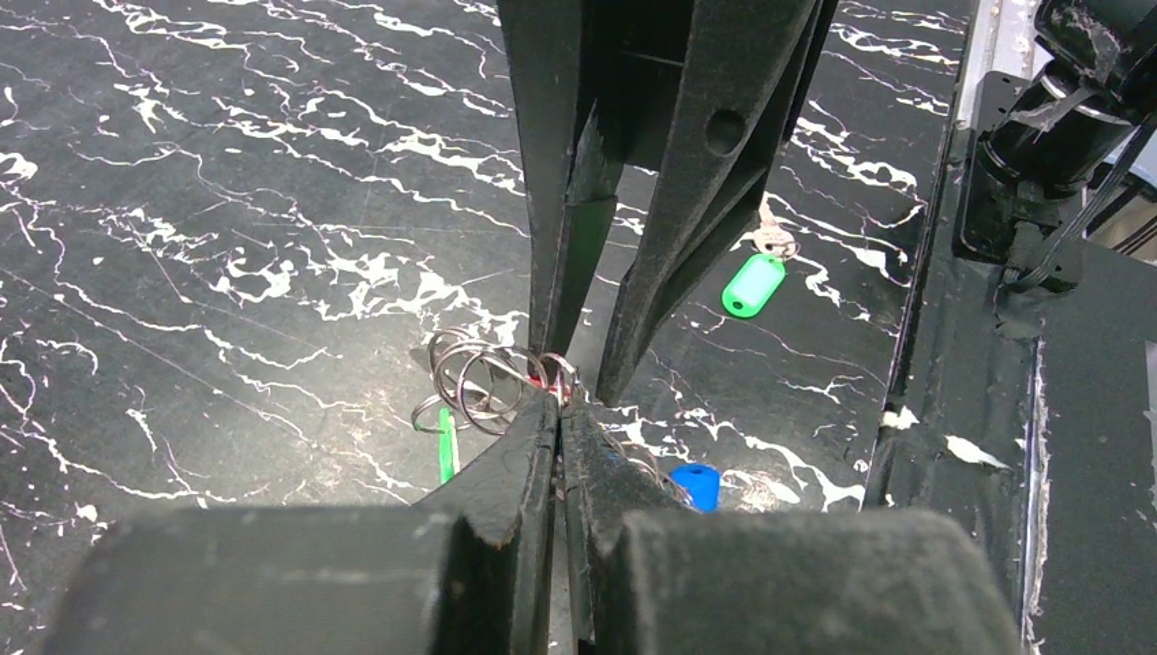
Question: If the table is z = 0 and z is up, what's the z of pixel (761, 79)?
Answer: roughly 196 millimeters

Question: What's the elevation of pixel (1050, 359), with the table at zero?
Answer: roughly 0 millimeters

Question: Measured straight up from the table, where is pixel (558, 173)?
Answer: roughly 164 millimeters

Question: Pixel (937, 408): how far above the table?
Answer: roughly 0 millimeters

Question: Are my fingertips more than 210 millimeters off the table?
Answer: no

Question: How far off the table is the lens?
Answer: roughly 264 millimeters

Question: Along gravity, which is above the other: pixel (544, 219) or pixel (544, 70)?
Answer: pixel (544, 70)

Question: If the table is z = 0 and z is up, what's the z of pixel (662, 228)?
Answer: roughly 162 millimeters

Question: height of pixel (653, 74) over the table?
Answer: roughly 172 millimeters

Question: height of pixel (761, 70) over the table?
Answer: roughly 197 millimeters

